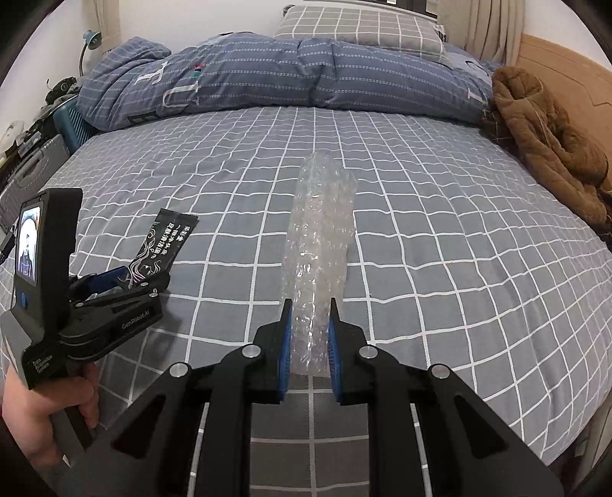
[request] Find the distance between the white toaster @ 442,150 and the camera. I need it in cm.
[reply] White toaster not found
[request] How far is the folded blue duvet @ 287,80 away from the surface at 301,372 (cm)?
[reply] 66.1
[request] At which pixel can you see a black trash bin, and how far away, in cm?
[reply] Not in frame
